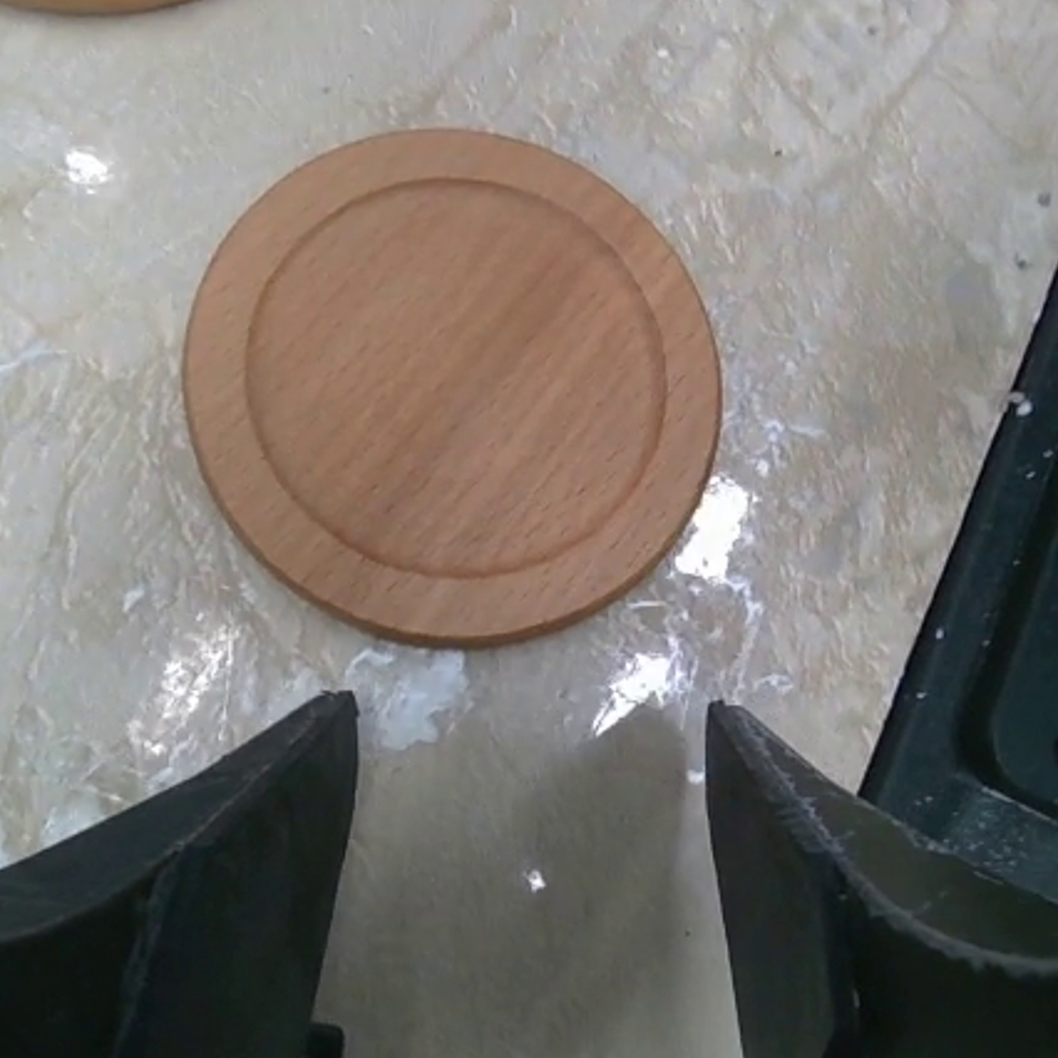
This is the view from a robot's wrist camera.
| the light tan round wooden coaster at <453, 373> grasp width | 9 cm |
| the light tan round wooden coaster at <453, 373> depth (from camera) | 17 cm |
